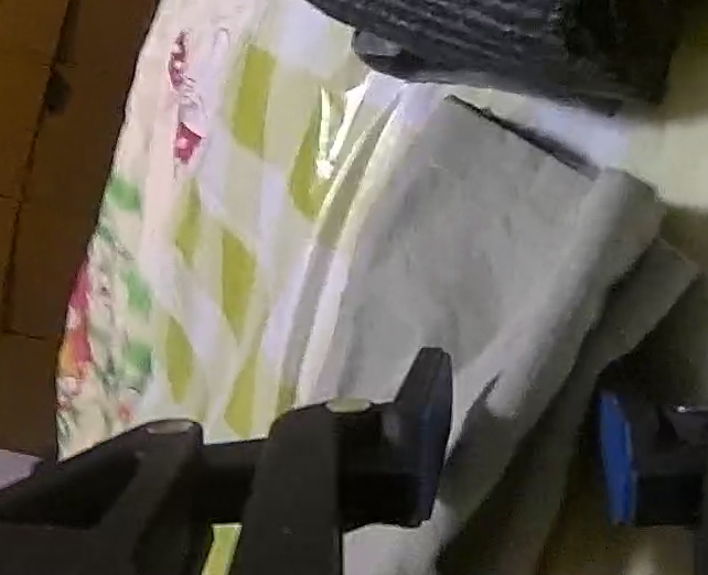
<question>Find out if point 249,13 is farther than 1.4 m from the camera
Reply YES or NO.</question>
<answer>NO</answer>
